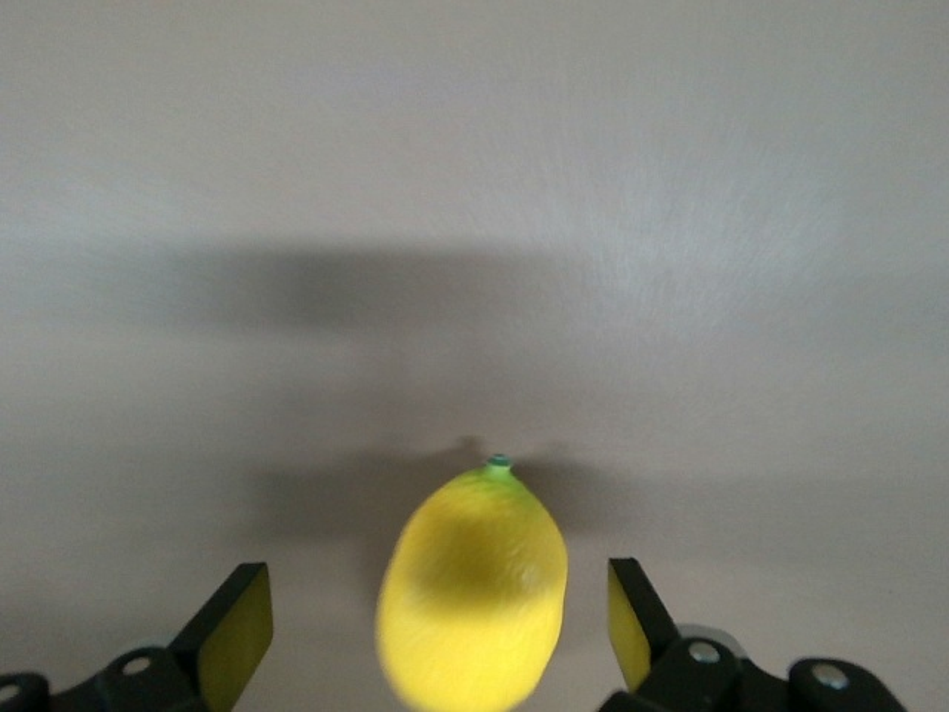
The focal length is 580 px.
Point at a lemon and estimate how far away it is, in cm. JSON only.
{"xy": [469, 614], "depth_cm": 16.3}
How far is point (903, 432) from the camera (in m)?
0.21
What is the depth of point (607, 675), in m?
0.23
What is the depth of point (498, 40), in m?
0.20
